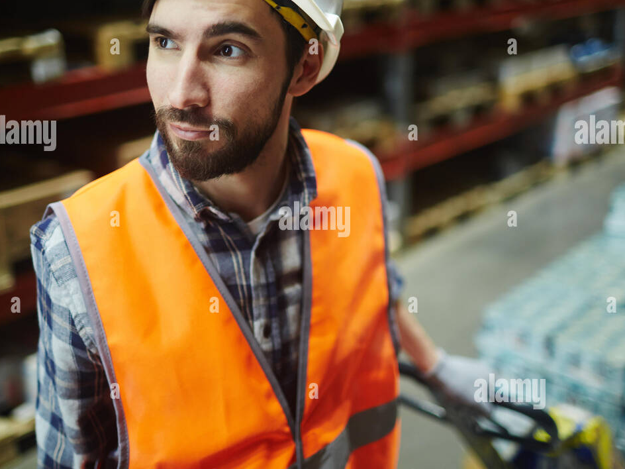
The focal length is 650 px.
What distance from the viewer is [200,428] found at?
1447 mm

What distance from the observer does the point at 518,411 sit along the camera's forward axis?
6.72ft

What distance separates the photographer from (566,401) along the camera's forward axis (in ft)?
9.62

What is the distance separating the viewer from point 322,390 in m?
1.62

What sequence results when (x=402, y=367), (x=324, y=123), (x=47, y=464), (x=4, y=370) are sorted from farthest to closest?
1. (x=324, y=123)
2. (x=4, y=370)
3. (x=402, y=367)
4. (x=47, y=464)

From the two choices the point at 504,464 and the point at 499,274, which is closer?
the point at 504,464

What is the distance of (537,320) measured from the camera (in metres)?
3.06

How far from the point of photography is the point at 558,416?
7.75 feet

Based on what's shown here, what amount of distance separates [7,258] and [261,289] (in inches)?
82.0

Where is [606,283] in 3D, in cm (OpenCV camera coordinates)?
(153, 25, 336)

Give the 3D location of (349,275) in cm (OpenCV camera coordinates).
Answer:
(10, 11, 173)

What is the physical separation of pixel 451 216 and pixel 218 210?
5.08m

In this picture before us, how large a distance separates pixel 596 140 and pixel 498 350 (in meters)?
6.01

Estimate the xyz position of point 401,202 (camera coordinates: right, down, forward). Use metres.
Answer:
(0.78, -0.28, 5.64)

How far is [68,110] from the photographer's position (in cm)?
324

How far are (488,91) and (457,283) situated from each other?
2476 mm

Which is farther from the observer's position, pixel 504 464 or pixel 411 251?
pixel 411 251

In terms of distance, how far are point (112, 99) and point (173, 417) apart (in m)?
2.37

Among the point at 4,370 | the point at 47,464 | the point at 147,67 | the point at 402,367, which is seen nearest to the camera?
the point at 147,67

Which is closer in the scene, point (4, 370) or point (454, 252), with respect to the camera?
point (4, 370)

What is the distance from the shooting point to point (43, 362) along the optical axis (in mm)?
1461

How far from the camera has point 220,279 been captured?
145 cm

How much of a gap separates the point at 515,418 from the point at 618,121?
7.40 m
